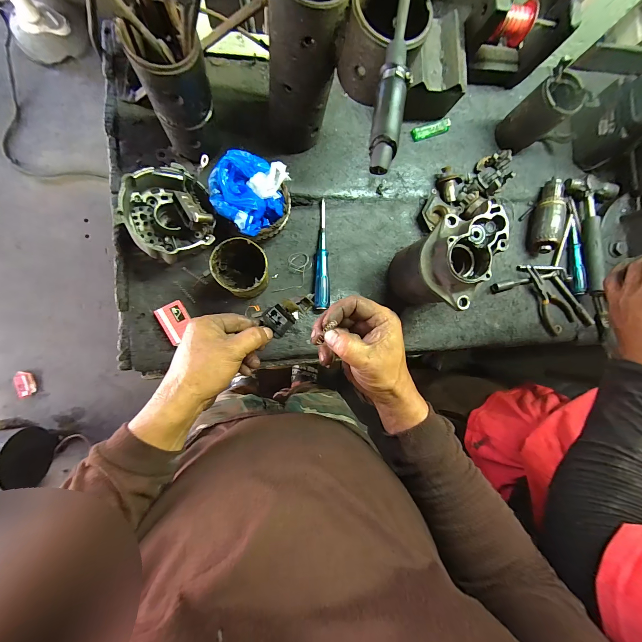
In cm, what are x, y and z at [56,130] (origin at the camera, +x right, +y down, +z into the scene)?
(-117.9, -85.0, 126.2)

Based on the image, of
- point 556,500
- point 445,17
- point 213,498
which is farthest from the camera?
point 445,17

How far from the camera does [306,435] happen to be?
29.8 centimetres

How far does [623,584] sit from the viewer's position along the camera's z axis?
0.806 feet

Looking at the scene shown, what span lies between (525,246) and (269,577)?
680mm

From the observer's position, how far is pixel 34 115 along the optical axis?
1227 millimetres

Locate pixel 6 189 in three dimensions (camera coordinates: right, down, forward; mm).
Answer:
(-1291, -540, 1161)

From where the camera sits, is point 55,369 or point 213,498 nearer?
point 213,498

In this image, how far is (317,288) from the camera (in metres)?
0.498

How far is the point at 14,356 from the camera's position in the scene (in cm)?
112.0

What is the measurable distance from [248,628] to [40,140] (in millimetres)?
1862

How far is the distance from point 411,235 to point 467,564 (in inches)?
18.99

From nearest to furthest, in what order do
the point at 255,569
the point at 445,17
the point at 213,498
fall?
the point at 255,569
the point at 213,498
the point at 445,17

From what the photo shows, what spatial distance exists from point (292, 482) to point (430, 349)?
387 millimetres

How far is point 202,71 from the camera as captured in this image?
337mm

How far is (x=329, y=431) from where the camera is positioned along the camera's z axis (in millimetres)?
319

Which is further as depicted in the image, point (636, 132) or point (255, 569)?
point (636, 132)

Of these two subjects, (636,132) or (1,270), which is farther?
(1,270)

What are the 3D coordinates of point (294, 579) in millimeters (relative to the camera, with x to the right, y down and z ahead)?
(-17, 171, 188)

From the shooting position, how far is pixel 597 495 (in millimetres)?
294

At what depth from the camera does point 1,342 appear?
3.617ft

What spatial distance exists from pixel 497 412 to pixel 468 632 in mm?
444

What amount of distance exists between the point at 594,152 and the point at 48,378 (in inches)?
72.86
